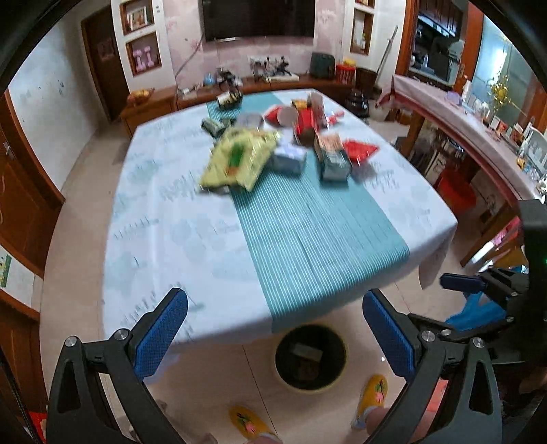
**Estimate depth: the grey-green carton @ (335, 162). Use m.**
I'd say 0.333 m.

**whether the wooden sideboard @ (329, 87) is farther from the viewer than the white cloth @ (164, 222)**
Yes.

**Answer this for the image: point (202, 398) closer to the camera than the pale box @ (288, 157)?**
No.

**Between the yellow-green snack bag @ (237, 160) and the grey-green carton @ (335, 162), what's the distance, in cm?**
Somewhere around 16.4 cm.

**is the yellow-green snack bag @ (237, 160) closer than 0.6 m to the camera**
Yes.

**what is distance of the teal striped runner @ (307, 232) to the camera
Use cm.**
Somewhere near 29.6 cm.

